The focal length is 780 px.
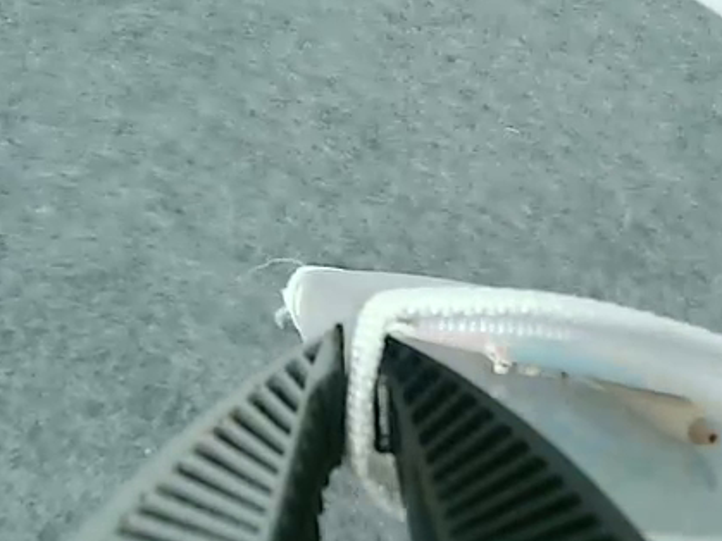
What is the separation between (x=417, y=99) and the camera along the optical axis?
0.353 meters

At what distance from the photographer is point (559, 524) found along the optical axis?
90 mm

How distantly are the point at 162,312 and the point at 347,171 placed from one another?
0.096m

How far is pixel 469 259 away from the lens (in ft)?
1.063

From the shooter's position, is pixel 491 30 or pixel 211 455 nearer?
pixel 211 455

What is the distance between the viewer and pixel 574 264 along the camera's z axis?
1.074 feet

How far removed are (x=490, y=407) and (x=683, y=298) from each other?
0.243 m

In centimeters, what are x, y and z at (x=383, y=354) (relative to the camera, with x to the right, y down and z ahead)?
(0.4, 1.5, 13.5)

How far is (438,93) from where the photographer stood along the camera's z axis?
0.355 metres

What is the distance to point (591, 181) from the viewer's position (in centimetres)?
34.4

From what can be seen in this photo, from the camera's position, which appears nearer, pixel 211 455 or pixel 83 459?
pixel 211 455

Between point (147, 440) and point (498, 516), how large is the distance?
0.703 feet

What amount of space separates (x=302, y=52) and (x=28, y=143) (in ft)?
0.395

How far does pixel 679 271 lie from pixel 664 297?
1.6cm

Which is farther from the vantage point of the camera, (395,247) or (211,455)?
(395,247)

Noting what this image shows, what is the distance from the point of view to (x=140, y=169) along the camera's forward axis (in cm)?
32.5

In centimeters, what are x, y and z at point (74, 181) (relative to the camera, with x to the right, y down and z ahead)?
(-11.3, -3.5, 32.1)

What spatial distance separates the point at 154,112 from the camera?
1.104 ft

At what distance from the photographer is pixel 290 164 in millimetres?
333

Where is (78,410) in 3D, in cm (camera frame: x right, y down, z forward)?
(-9.9, 5.0, 28.7)

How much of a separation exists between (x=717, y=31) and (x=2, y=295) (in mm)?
354

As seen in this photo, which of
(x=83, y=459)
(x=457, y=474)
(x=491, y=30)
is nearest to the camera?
(x=457, y=474)

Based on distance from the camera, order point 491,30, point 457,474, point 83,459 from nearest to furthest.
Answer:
point 457,474 < point 83,459 < point 491,30
